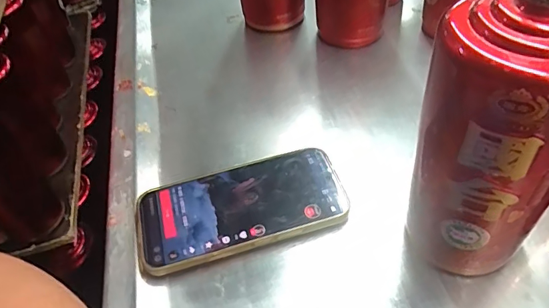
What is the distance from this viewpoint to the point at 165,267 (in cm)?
31.3

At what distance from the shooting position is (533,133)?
0.193 metres

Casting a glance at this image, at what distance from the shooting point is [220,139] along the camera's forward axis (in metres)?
0.407

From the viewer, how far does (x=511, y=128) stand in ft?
0.642

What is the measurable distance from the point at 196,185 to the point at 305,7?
269 mm

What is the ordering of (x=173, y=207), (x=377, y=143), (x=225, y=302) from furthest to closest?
(x=377, y=143), (x=173, y=207), (x=225, y=302)

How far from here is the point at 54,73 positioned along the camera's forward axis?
2.198 feet

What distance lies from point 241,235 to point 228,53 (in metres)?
0.260

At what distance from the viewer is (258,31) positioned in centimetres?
51.1

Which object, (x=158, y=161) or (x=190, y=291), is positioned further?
(x=158, y=161)

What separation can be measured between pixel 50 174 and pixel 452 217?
52.5 cm

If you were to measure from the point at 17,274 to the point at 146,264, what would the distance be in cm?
8.1

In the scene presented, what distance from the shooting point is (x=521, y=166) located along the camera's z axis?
20.8cm

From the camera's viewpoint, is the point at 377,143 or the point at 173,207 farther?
the point at 377,143

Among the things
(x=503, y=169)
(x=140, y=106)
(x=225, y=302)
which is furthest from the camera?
(x=140, y=106)

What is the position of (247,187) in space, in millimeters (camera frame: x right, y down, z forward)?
(-22, 27, 356)

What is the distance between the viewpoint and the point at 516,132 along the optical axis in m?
0.196

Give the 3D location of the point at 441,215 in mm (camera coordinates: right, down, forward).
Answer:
(97, 36, 261)

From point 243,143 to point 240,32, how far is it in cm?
19.3

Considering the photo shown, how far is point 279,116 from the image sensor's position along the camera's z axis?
1.406ft

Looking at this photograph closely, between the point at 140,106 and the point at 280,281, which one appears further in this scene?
the point at 140,106

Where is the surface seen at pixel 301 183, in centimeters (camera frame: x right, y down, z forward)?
(2.1, 2.3, 35.1)

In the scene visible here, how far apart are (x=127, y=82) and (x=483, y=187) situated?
0.364m
